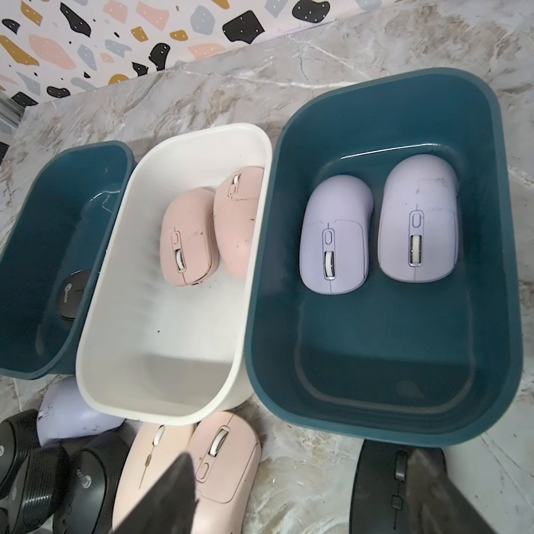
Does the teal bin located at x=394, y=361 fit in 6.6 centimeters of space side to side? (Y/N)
N
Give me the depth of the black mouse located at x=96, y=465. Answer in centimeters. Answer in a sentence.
The black mouse located at x=96, y=465 appears at a camera distance of 27.7 centimeters.
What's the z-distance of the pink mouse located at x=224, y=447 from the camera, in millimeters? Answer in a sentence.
The camera is separated from the pink mouse located at x=224, y=447 by 245 millimeters.
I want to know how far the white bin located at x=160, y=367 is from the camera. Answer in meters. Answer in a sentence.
The estimated depth of the white bin located at x=160, y=367 from the camera is 0.320 meters.
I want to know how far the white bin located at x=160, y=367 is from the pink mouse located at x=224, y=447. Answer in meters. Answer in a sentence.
Measured in 3D, the distance from the white bin located at x=160, y=367 to the pink mouse located at x=224, y=447 is 0.117 meters.
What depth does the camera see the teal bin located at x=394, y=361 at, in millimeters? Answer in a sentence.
The estimated depth of the teal bin located at x=394, y=361 from the camera is 243 millimeters.
